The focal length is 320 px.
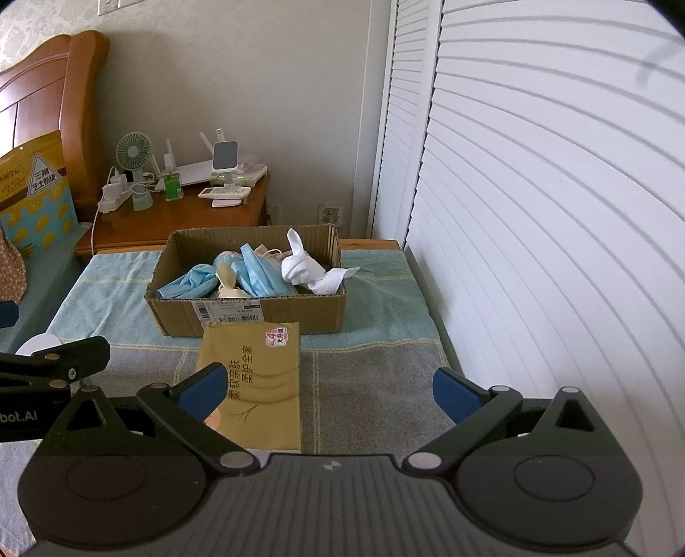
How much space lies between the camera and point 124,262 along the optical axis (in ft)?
1.541

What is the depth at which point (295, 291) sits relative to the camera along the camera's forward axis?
1.224ft

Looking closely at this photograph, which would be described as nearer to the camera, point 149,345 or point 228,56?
point 149,345

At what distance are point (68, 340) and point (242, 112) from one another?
0.783 m

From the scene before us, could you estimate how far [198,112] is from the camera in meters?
0.794

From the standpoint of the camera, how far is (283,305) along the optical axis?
33.3 centimetres

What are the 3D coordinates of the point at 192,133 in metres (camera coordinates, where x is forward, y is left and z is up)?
(0.834, 0.429, 0.499)

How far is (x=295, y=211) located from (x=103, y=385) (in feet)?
2.856

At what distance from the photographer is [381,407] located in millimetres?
296

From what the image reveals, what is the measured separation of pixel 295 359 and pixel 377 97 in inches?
32.86

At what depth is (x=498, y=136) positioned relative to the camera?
25.4cm

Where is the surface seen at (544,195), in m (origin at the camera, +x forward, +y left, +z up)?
(0.202, -0.168, 0.078)

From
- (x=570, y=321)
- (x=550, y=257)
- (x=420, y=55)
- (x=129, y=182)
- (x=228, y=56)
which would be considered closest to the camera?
(x=570, y=321)

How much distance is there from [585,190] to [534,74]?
0.116 meters

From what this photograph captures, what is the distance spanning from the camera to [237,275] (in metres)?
0.367

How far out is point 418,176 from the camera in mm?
484

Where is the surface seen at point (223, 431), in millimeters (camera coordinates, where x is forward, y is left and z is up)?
(218, 82, -105)

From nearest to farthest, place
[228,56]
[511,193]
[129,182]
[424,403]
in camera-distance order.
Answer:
[511,193], [424,403], [228,56], [129,182]

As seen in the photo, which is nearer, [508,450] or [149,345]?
[508,450]

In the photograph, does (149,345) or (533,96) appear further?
(149,345)

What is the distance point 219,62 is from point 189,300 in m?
0.798

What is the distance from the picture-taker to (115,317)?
1.230 ft

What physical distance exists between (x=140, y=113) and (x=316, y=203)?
26.69 inches
